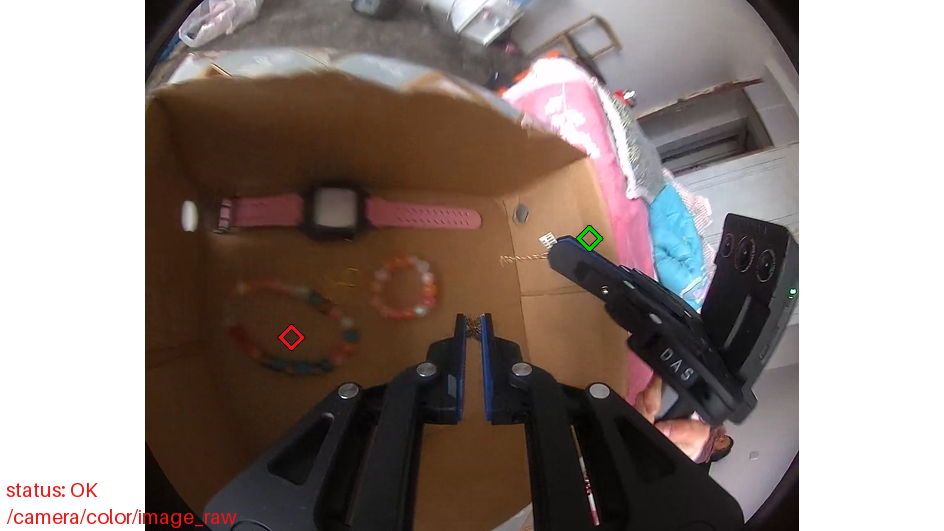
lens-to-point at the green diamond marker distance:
19.9 centimeters
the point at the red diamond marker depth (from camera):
14.1 centimeters
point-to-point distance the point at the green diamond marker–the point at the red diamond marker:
24.9 centimeters
